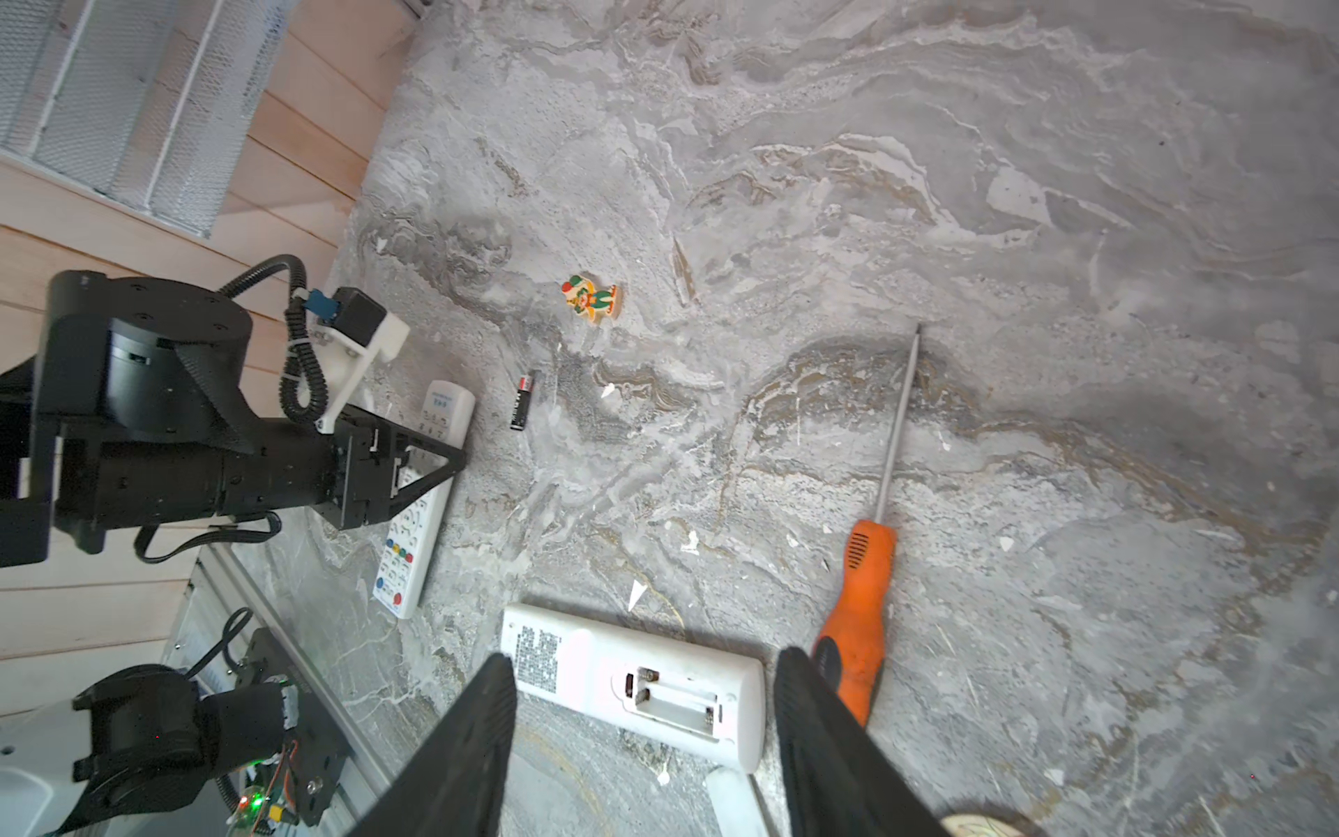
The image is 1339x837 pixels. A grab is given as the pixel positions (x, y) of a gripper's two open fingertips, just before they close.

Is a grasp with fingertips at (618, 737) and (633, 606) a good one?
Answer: Yes

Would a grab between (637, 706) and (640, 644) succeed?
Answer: No

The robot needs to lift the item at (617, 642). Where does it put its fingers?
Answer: [[615, 734], [626, 605]]

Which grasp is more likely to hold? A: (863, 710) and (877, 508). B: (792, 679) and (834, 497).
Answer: A

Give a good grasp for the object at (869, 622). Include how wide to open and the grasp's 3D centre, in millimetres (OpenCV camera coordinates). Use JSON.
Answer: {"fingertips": [[811, 589], [911, 618]], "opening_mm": 46, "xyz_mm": [110, 89, 232]}

